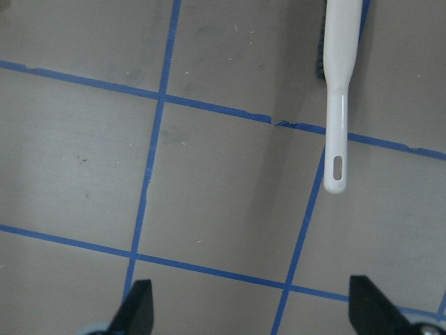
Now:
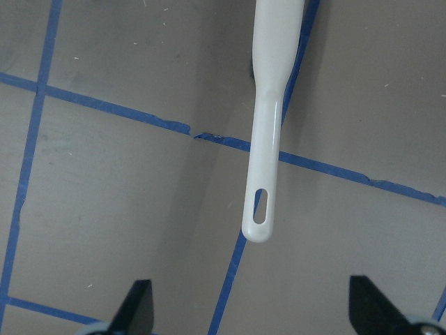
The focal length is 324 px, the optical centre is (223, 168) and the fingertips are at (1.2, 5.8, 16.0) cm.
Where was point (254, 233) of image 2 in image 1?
[334, 187]
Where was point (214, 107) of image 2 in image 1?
[289, 102]
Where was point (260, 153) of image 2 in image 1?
[335, 131]
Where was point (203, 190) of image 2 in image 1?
[282, 164]
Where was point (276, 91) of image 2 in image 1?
[343, 87]
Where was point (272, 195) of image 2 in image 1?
[346, 160]
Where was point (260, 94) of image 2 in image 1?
[331, 90]
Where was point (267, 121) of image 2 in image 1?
[338, 108]
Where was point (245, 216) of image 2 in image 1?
[327, 175]
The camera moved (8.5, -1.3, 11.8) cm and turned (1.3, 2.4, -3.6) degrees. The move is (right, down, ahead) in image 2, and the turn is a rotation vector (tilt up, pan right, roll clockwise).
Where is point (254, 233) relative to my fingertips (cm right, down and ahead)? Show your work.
Match in image 1: (334, 187)
Lens distortion: small
Corrected for the turn = (334, 187) rotated by (-1.3, -2.4, 3.6) degrees = (318, 201)
Shift in x = 318 - 254 = 64 px
Pixels from centre = 318 - 223 = 95 px
Depth = (focal length * move right - pixels from centre * move ahead) / shift = (324 * 8.5 - 95 * 11.8) / 64 = (2754 - 1121) / 64 = 1633 / 64 = 25.5 cm
Right of the camera = (x - centre x) * depth / focal length = (254 - 223) * 25.5 / 324 = 2.4 cm
Down from the camera = (y - centre y) * depth / focal length = (233 - 168) * 25.5 / 324 = 5.1 cm
Offset = (right, down, depth) - fingertips = (2.4, 5.1, 25.5) - (1.2, 5.8, 16.0) = (1.2, -0.7, 9.5) cm
Between the fingers? no
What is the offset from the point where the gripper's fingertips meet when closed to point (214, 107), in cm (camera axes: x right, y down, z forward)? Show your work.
Match in image 1: (289, 102)
Lens distortion: small
Corrected for the turn = (289, 102) rotated by (-1.3, -2.4, 3.6) degrees = (278, 114)
Shift in x = 278 - 214 = 64 px
Pixels from centre = 278 - 223 = 55 px
Depth = (focal length * move right - pixels from centre * move ahead) / shift = (324 * 8.5 - 55 * 11.8) / 64 = (2754 - 649) / 64 = 2105 / 64 = 32.9 cm
Right of the camera = (x - centre x) * depth / focal length = (214 - 223) * 32.9 / 324 = -0.9 cm
Down from the camera = (y - centre y) * depth / focal length = (107 - 168) * 32.9 / 324 = -6.2 cm
Offset = (right, down, depth) - fingertips = (-0.9, -6.2, 32.9) - (1.2, 5.8, 16.0) = (-2.1, -12.0, 16.9) cm
Between the fingers? no
